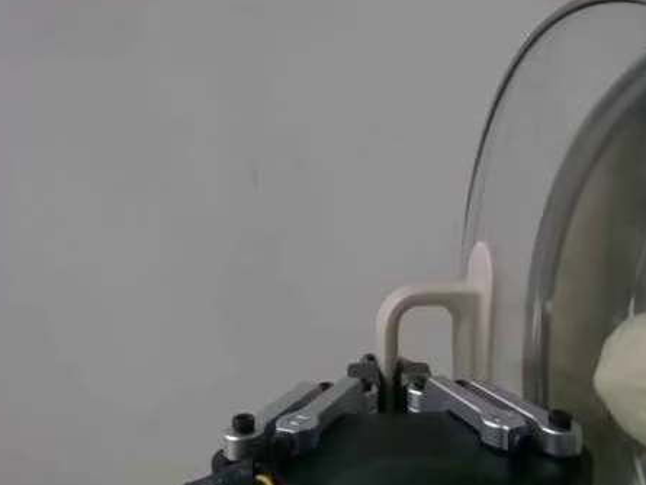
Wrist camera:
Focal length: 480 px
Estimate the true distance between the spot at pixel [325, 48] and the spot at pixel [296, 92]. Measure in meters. It comes to 0.059 m.
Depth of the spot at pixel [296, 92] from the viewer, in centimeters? The depth is 53.4 cm.
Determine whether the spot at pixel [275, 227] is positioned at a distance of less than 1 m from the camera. yep
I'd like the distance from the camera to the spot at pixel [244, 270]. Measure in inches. I'd say 20.6 in.
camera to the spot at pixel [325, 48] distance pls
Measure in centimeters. The spot at pixel [325, 48] sits about 53.5 cm away.
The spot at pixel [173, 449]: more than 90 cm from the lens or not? nope
